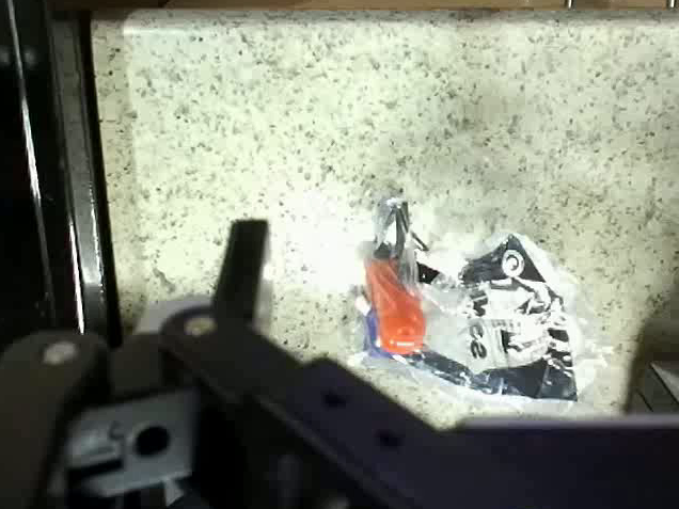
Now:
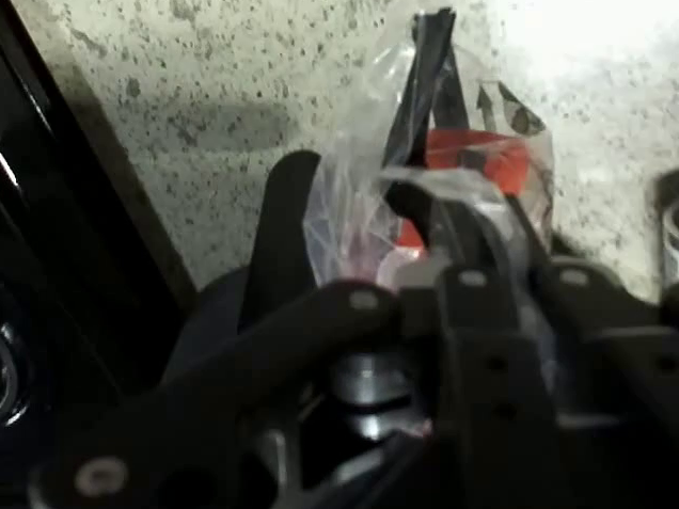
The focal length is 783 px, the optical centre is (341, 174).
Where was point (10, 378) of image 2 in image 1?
out of view
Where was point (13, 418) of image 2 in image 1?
out of view
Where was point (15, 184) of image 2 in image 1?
hidden
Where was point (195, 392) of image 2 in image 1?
on the gripper
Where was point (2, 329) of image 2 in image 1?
out of view
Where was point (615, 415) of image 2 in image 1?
on the gripper
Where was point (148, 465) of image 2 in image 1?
on the gripper
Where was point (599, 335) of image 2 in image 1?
on the gripper
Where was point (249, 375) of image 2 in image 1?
on the gripper
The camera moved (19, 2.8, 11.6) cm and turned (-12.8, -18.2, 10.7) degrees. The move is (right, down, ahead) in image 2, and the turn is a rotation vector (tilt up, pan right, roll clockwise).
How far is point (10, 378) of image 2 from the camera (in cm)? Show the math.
In image 1: out of view, so can't triangulate
Depth by eye ≈ 48.9 cm
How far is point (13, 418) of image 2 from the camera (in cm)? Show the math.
In image 1: out of view, so can't triangulate
Depth by eye ≈ 50.8 cm
